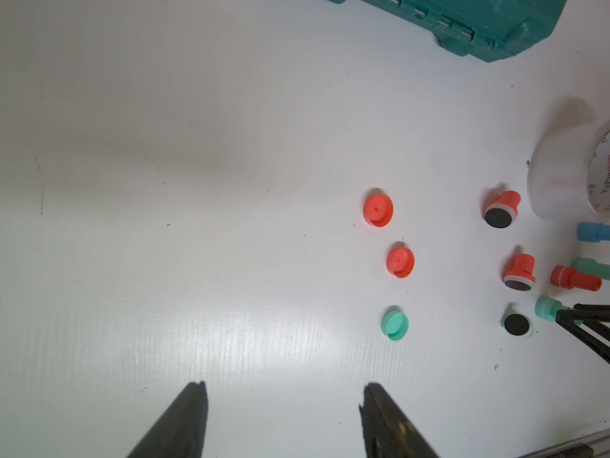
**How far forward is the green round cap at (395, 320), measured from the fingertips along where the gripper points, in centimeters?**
14.1 centimeters

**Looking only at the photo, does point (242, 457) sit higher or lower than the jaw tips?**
Lower

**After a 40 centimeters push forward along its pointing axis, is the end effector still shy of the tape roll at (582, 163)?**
No

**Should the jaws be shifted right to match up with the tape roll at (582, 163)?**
Yes

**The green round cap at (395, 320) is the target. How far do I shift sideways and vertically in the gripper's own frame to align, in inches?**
Right: 4.2 inches, down: 3.7 inches

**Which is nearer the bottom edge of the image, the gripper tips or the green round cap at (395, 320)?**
The gripper tips

